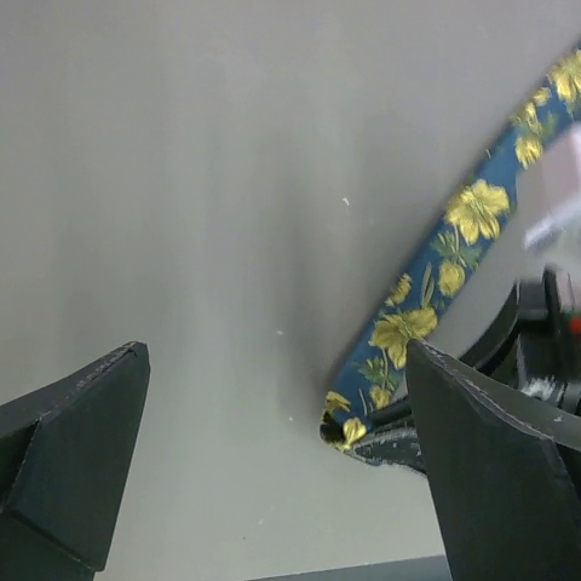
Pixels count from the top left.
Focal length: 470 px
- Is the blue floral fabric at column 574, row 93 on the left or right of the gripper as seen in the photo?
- Should be right.
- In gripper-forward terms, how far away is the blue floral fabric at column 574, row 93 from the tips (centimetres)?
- About 23.6 cm along the axis.
